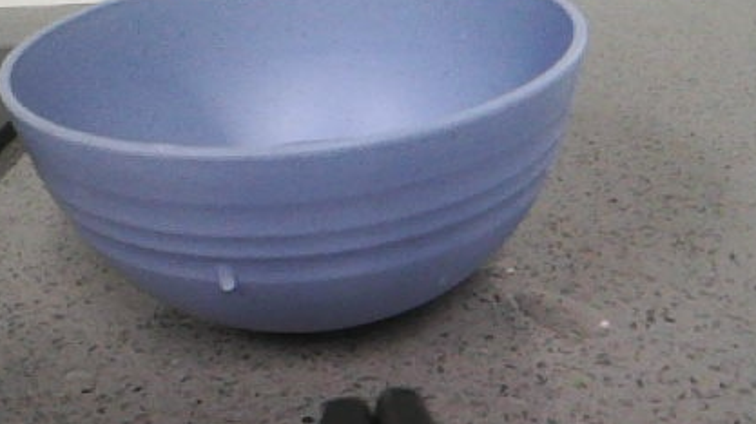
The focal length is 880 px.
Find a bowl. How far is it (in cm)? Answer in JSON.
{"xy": [345, 78], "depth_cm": 30.6}
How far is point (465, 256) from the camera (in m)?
0.211
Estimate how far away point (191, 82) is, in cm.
29.6
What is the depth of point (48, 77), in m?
0.245
